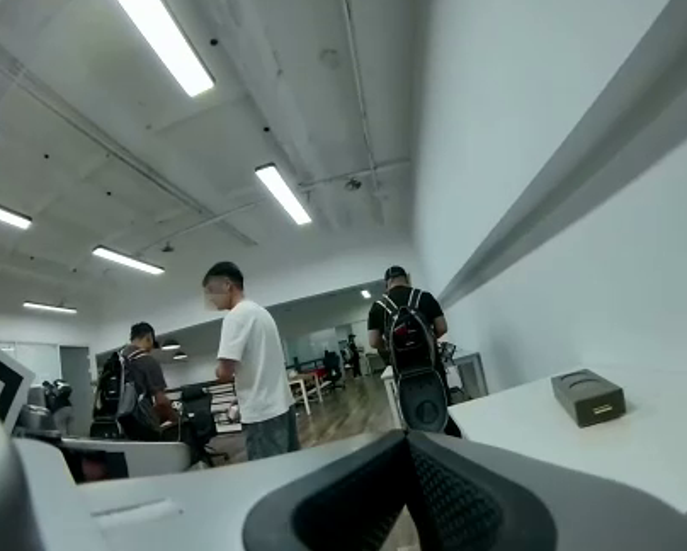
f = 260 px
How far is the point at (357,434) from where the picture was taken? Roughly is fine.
It's roughly 293 centimeters from the lens.

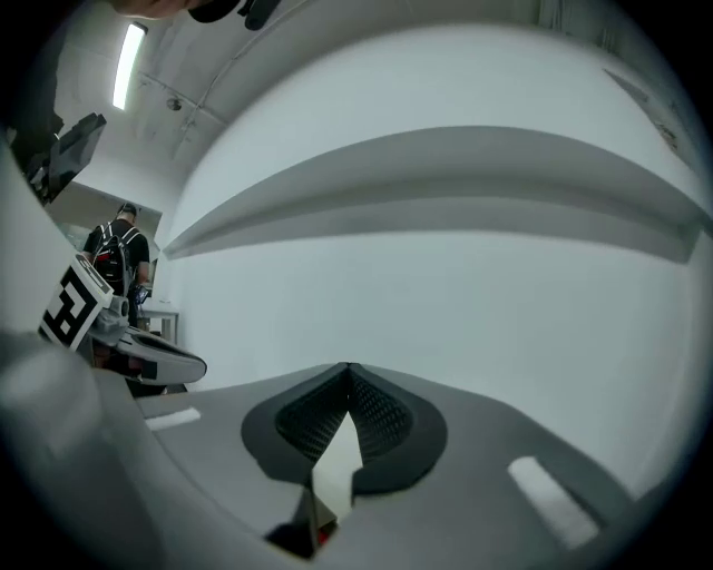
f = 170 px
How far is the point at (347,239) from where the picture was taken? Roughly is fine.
It's roughly 50 centimeters from the lens.

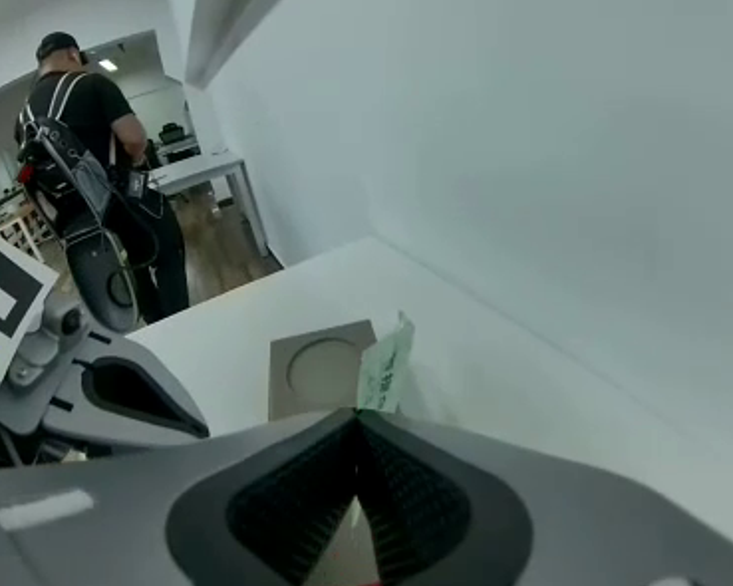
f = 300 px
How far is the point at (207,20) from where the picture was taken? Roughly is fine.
It's roughly 100 centimeters from the lens.

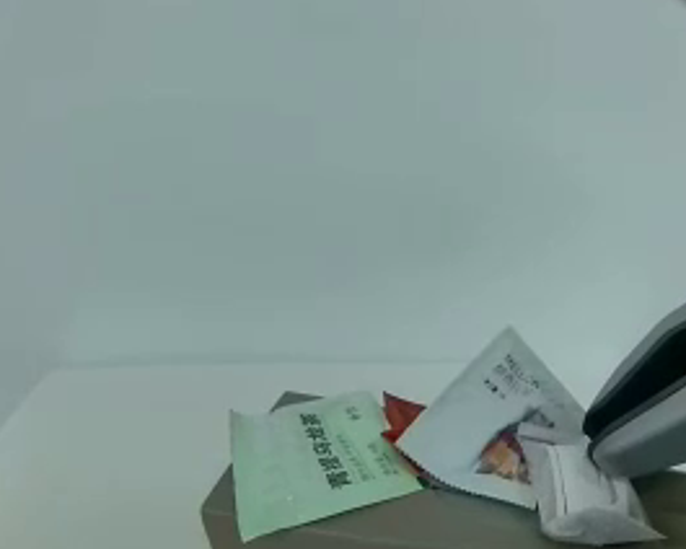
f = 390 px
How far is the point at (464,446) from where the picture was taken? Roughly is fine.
It's roughly 19 centimeters from the lens.

